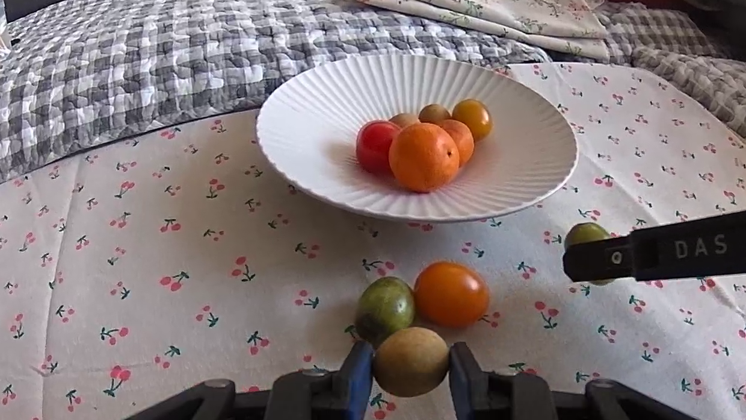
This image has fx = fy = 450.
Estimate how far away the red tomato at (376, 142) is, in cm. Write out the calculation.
Real span ~ 3.6 cm
Edges: (370, 173), (381, 120)
Span in the image = sqrt((381 - 370)**2 + (173 - 120)**2) = 54 px
Depth = focal length * real span / span in the image = 450 * 3.6 / 54 = 30.0 cm
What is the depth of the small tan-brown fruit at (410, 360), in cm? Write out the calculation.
Real span ~ 2.3 cm
Edges: (410, 327), (410, 397)
Span in the image = 397 - 327 = 70 px
Depth = focal length * real span / span in the image = 450 * 2.3 / 70 = 14.8 cm
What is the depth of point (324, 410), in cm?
9.9
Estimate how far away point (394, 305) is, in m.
0.201
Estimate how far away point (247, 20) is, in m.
0.375
